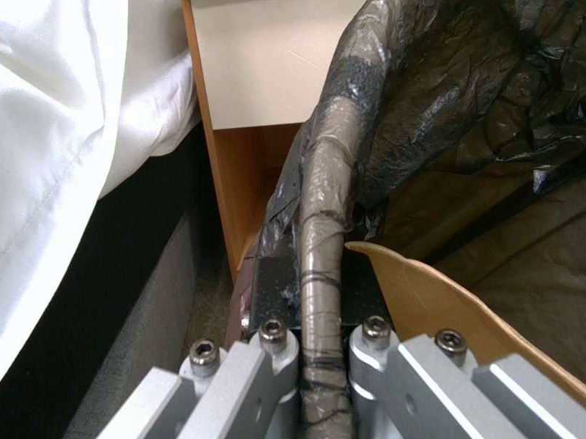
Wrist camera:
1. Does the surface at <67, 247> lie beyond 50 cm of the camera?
Nope.
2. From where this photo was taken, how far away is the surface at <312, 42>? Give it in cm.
Depth: 46.7 cm.
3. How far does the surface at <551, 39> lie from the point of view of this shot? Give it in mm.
Close to 175 mm.
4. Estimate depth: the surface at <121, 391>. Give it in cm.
38.0 cm or so.
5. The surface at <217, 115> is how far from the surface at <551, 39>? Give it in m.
About 0.407 m.
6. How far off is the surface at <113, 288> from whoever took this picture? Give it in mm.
I'd say 367 mm.
